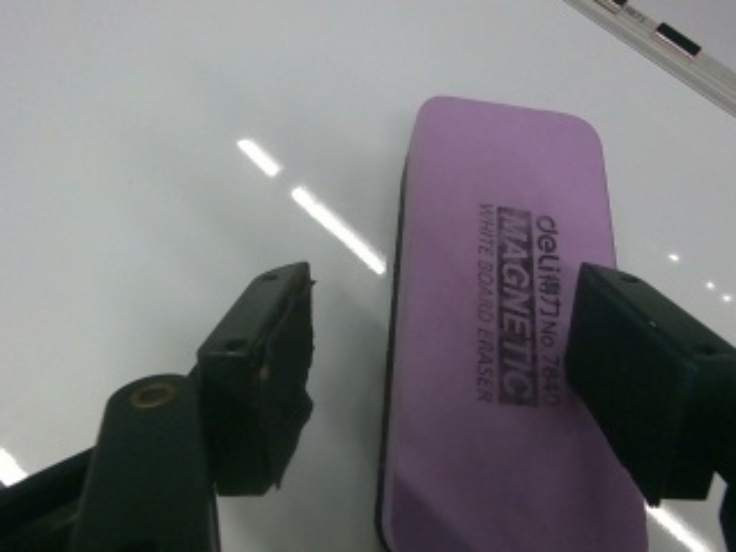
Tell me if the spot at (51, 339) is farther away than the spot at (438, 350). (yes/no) Yes.
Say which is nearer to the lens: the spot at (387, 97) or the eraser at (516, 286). The eraser at (516, 286).
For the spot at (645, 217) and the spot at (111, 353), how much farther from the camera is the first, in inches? 1 inch.
